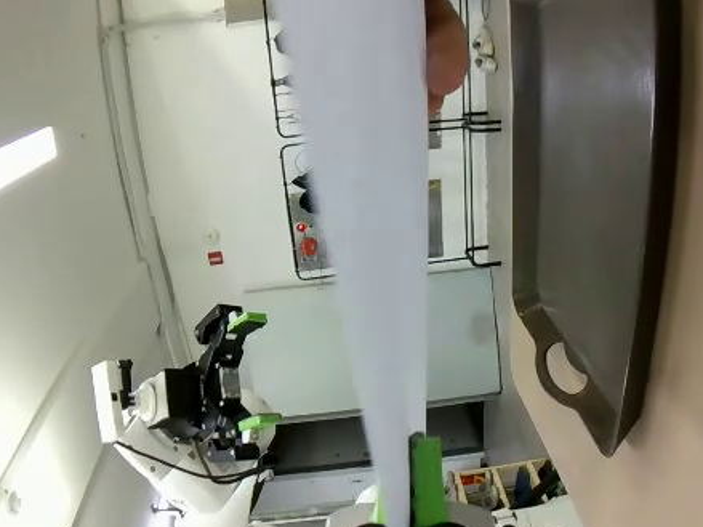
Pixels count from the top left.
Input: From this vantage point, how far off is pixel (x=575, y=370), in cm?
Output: 53.3 cm from the camera.
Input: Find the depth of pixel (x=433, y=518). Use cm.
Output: About 10.4 cm from the camera.
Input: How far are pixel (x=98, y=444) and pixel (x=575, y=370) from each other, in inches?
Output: About 122.6 in apart.
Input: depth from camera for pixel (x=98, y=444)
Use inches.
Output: I'd say 117.7 in.
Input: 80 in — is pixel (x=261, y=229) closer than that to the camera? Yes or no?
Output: No.
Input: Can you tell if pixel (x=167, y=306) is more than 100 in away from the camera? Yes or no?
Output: Yes.
